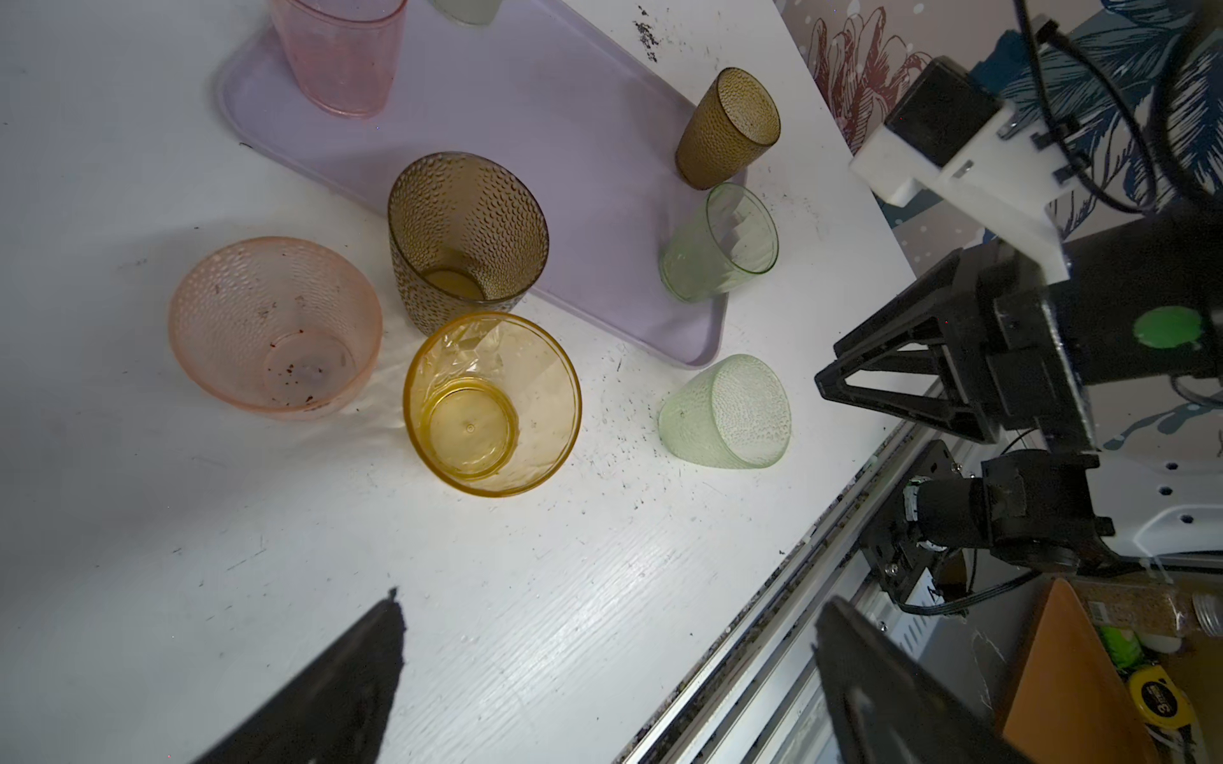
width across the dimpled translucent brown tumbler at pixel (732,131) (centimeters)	6.7
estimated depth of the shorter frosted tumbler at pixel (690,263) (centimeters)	34.3
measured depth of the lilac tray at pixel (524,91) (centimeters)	36.7
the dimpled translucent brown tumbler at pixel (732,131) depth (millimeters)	359
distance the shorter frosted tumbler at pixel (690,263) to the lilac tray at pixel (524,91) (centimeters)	20.0
